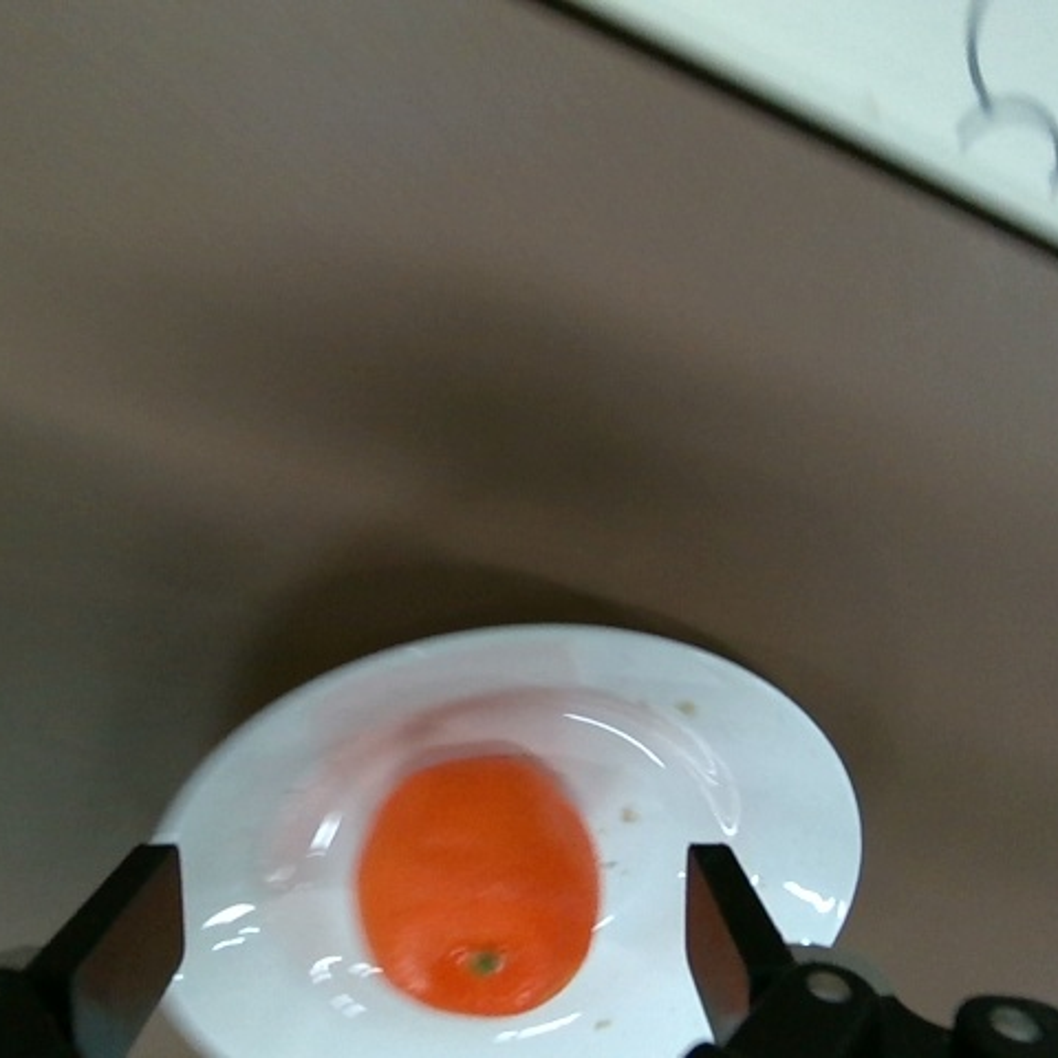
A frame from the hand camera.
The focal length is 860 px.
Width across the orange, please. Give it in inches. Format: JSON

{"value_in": 2.9}

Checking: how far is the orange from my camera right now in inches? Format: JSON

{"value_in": 9.5}

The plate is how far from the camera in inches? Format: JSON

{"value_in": 10.8}

